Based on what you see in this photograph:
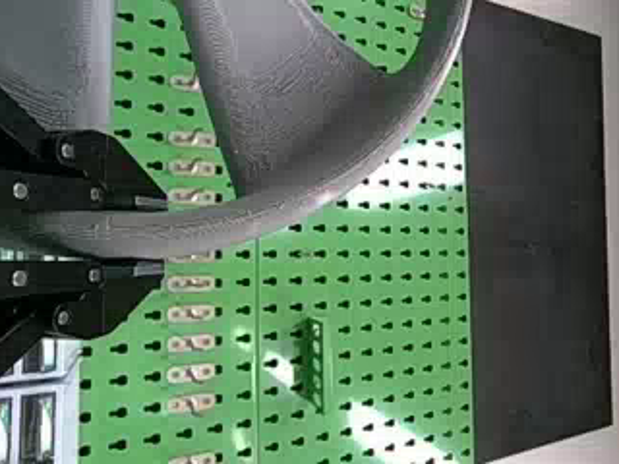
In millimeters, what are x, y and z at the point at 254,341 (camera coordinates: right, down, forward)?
(-97, 194, 744)

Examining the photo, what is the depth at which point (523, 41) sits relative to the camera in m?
1.116

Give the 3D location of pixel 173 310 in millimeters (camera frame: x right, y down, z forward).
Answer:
(-224, 129, 699)

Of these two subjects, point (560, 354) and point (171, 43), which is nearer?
point (171, 43)

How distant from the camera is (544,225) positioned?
3.669 ft

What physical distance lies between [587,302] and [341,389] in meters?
0.839

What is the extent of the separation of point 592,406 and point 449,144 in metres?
0.884

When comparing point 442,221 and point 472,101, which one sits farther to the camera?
point 472,101

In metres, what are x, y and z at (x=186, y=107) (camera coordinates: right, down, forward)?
(-0.210, -0.215, 0.732)

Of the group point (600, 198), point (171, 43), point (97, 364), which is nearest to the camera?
point (97, 364)

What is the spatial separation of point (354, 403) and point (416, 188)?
18.13 inches

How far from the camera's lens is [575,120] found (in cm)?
118.1

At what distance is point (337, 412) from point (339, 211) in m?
0.388

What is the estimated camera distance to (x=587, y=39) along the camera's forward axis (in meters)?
1.224

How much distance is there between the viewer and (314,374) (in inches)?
29.14

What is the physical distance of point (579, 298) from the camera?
3.789 ft

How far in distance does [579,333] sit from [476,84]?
76.0 centimetres

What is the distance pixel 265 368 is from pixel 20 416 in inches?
14.32

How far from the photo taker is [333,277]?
80.8 cm

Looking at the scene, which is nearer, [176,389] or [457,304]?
[176,389]

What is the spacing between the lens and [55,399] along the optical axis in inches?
19.61

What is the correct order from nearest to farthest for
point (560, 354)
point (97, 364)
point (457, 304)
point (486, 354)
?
point (97, 364), point (457, 304), point (486, 354), point (560, 354)

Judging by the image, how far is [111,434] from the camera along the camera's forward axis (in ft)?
2.142
